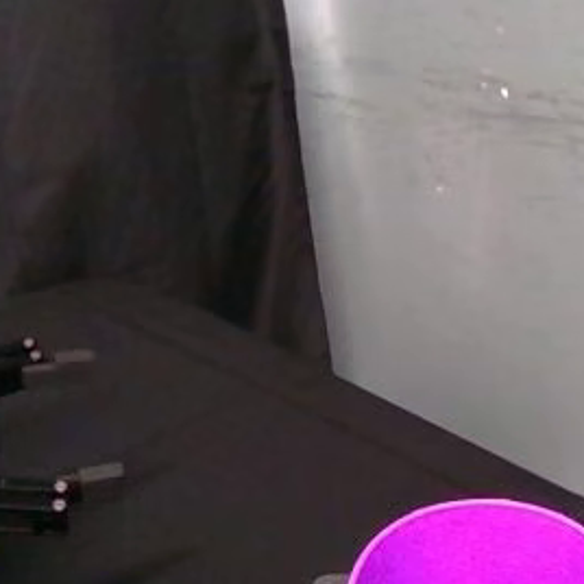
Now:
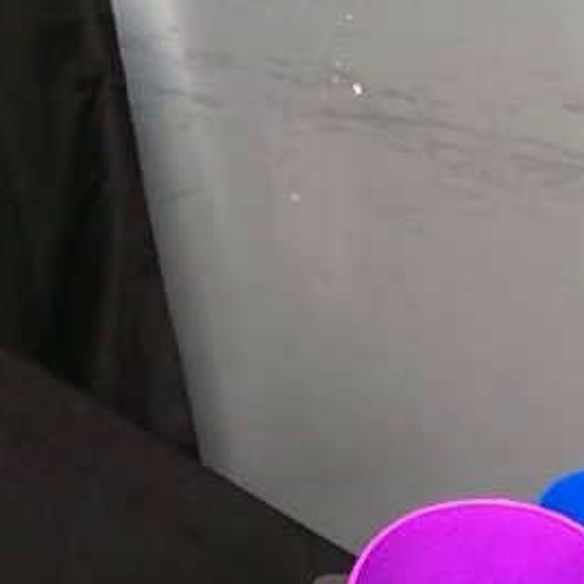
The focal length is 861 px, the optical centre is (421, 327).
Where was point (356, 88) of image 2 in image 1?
[503, 91]
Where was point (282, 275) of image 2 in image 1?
[423, 259]
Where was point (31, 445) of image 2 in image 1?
[246, 383]
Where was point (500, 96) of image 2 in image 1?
out of view
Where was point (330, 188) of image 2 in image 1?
[474, 180]
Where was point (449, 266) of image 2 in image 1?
out of view
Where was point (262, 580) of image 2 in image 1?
[458, 484]
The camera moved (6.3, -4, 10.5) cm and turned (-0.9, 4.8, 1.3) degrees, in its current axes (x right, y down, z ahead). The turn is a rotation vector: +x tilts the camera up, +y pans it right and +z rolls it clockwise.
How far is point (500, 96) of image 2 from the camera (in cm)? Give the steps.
In image 1: out of view, so can't triangulate
Depth by eye ~ 66.0 cm
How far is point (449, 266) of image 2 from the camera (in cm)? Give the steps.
In image 1: out of view, so can't triangulate
Depth by eye ~ 74.9 cm
